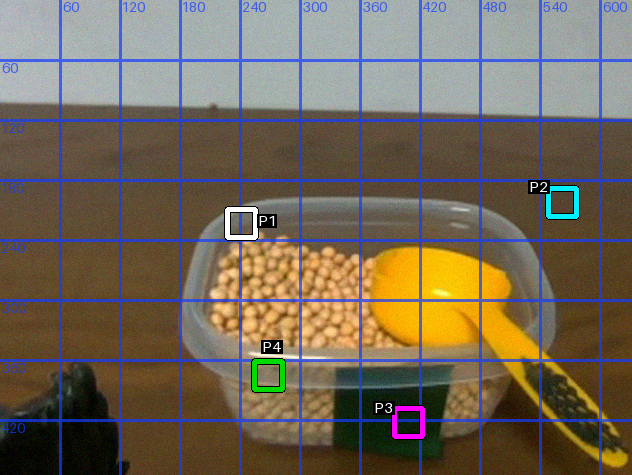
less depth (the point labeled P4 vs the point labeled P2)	the point labeled P4
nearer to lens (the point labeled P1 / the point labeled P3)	the point labeled P3
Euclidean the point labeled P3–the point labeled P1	123 mm
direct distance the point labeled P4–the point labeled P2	322 mm
